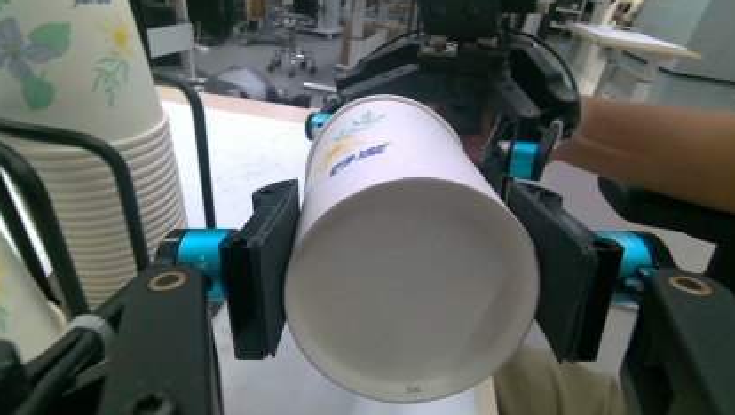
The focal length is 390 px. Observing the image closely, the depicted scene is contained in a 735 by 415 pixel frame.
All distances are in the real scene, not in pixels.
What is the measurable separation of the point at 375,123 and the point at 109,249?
0.526 feet

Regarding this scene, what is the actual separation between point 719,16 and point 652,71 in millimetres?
1703

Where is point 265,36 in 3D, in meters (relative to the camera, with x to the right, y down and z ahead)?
(-1.079, -1.814, 4.058)

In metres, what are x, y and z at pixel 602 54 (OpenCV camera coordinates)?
(1.933, -1.261, 3.132)

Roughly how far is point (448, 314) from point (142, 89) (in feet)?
0.575

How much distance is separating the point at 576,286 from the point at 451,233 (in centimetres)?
2.5

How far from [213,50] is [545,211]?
12.997ft

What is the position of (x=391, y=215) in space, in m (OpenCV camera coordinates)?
(0.005, 0.002, 0.077)

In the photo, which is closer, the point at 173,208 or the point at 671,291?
the point at 671,291

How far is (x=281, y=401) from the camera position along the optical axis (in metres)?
0.200

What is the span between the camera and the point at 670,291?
6.2 cm

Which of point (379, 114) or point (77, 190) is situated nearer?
point (379, 114)

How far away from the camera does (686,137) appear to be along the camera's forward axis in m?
0.292

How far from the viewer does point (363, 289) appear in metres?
0.083

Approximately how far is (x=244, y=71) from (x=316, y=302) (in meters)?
2.222

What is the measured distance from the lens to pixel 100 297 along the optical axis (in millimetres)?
207

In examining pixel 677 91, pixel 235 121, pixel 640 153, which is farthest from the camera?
pixel 677 91

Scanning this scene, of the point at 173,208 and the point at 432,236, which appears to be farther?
the point at 173,208

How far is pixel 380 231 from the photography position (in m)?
0.078

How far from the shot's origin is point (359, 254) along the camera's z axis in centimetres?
8.0

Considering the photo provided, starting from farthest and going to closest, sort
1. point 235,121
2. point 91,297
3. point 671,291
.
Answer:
point 235,121, point 91,297, point 671,291

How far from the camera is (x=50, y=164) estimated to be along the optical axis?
164 mm

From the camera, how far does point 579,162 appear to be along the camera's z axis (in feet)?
1.043
